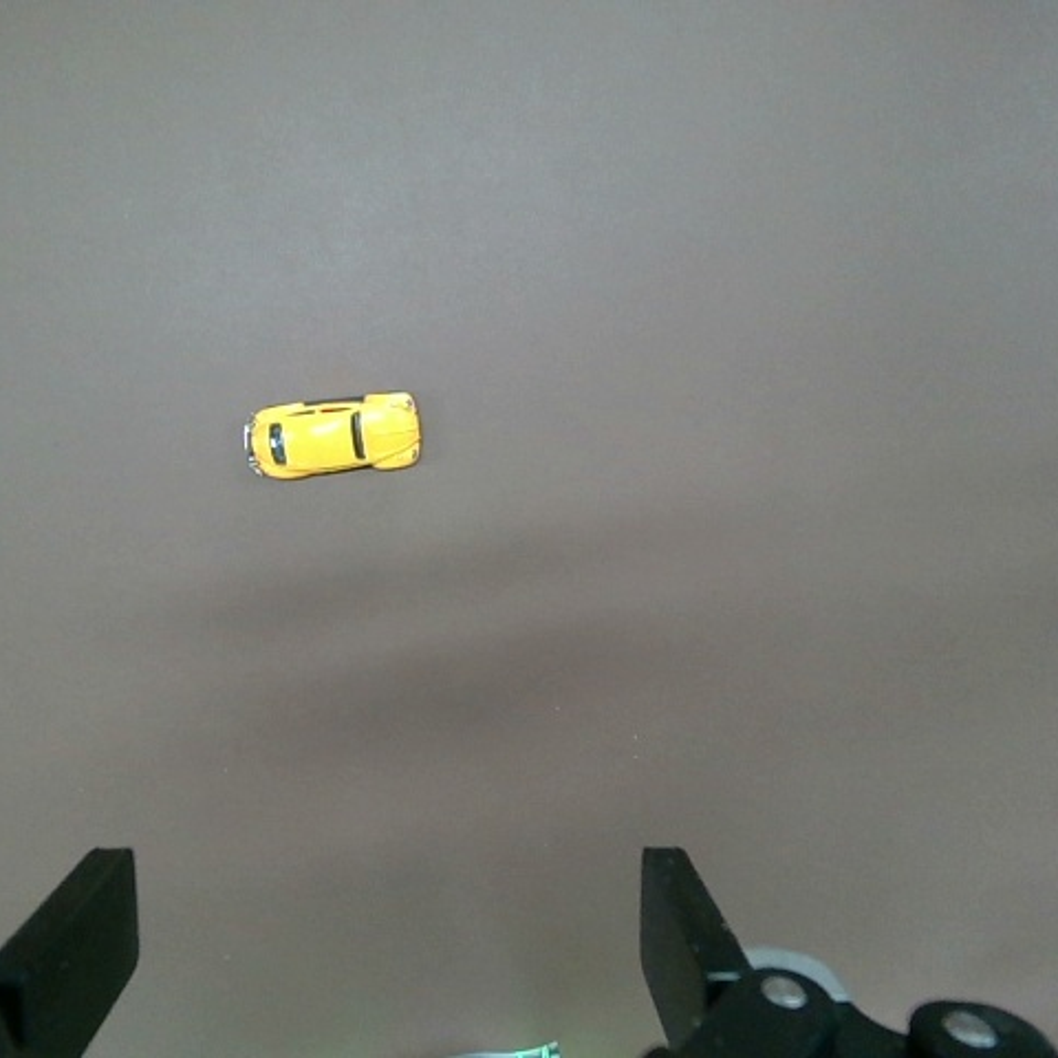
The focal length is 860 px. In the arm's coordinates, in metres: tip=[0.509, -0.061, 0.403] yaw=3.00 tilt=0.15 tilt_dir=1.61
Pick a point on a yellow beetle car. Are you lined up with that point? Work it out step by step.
Yellow beetle car: pixel (303, 439)
Where the gripper would land: (412, 487)
Error right in the picture ≈ -0.066 m
Error up in the picture ≈ 0.037 m
Picture right, in the arm's axes = (cos(yaw), sin(yaw)) = (cos(3.00), sin(3.00)) = (-0.990, 0.141)
Picture up, in the arm's axes = (-sin(yaw), cos(yaw)) = (-0.141, -0.990)
Move = error right × picture right + error up × picture up = -0.066 × (-0.990, 0.141) + 0.037 × (-0.141, -0.990) = (0.060, -0.046) m
New position = tip + move = (0.509, -0.061) + (0.060, -0.046) = (0.569, -0.107) m
Distance to move = √(0.060² + (-0.046)²) = 0.076 m
Lined up (within 0.02 m)? 0.076 ≥ 0.02, so no
